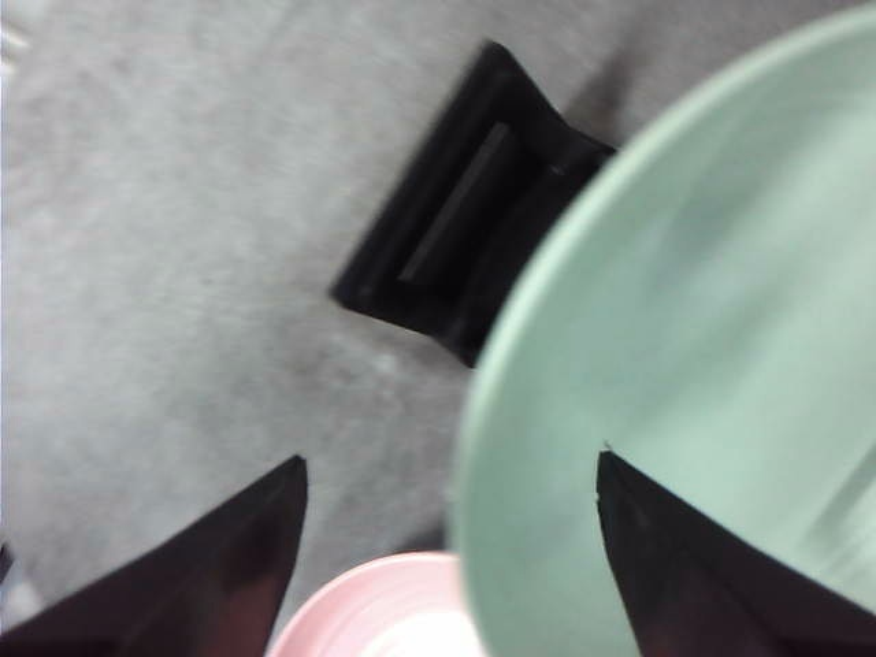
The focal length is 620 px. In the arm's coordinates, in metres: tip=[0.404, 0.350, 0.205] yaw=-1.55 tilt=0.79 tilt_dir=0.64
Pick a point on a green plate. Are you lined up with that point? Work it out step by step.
Green plate: pixel (683, 344)
Spot straight below the gripper: (489, 475)
Offset right in the picture ~ 0.038 m
Offset up in the picture ~ 0.034 m
Picture right, in the arm's axes = (cos(yaw), sin(yaw)) = (cos(-1.55), sin(-1.55)) = (0.021, -1.000)
Picture up, in the arm's axes = (-sin(yaw), cos(yaw)) = (1.000, 0.021)
Move = offset right * picture right + offset up * picture up = 0.038 * (0.021, -1.000) + 0.034 * (1.000, 0.021) = (0.035, -0.037) m
Goal = tip + move = (0.404, 0.350) + (0.035, -0.037) = (0.439, 0.313) m
Length of the move = sqrt(0.035**2 + (-0.037)**2) = 0.051 m
Lined up (within 0.02 m)? 0.051 >= 0.02, so no
